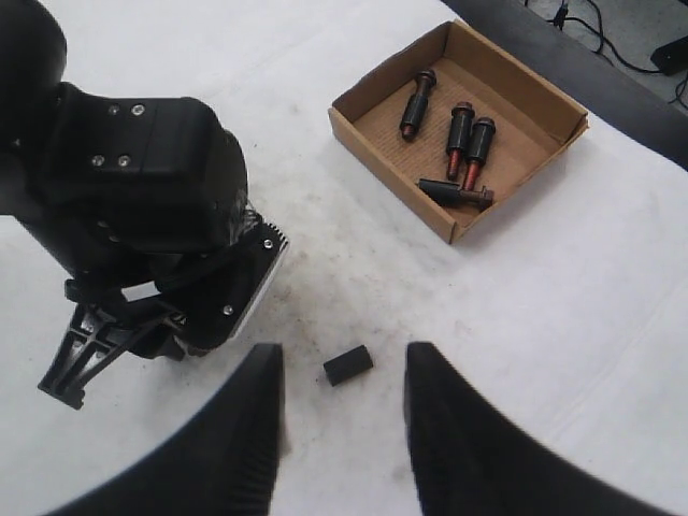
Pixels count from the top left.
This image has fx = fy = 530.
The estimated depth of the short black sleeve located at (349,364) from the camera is 38.5 centimetres.
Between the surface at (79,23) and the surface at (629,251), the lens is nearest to the surface at (629,251).
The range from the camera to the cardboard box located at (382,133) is 48.0 centimetres.
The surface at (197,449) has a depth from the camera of 7.4 centimetres.
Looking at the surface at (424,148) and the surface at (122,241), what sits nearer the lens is the surface at (122,241).
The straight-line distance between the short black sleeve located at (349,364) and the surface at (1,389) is 26.6 centimetres.
